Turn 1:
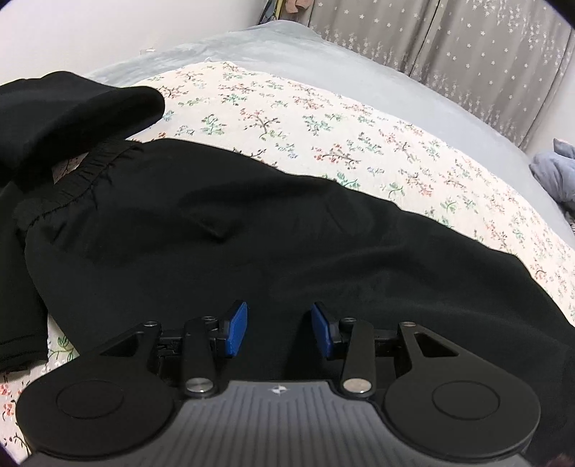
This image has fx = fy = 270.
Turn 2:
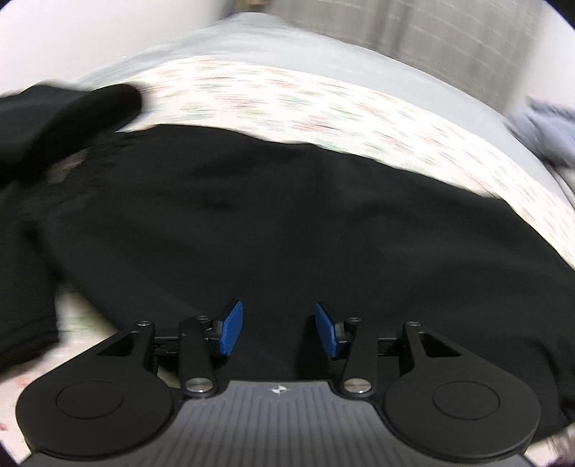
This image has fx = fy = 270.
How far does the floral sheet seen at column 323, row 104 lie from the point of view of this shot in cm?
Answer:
32.3 cm
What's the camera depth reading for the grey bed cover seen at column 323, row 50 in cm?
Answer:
66.2 cm
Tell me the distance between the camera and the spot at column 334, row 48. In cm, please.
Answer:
73.0 cm
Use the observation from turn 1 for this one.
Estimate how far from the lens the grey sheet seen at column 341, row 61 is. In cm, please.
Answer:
72.1 cm
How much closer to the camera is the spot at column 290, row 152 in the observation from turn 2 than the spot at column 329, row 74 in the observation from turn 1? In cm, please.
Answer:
34.8 cm
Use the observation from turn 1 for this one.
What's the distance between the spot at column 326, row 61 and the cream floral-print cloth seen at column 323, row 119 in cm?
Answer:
50.3 cm
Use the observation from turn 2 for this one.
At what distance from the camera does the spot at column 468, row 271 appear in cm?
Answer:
17.7 cm
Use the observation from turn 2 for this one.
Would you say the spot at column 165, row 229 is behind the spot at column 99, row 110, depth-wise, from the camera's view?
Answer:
No
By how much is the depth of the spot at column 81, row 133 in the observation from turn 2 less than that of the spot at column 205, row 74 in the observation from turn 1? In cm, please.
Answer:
17.2 cm
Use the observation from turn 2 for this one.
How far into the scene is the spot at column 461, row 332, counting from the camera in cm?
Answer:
14.9 cm
